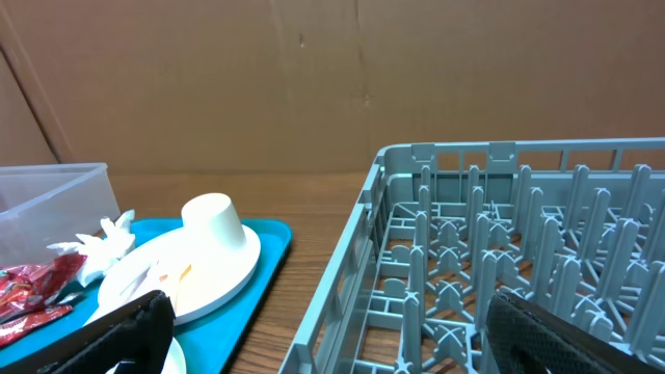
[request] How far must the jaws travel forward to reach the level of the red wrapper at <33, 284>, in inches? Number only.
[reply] 8.8
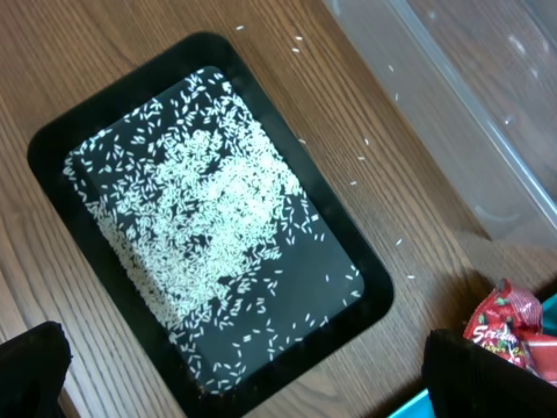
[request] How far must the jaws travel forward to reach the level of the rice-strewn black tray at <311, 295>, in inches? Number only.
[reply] 7.4
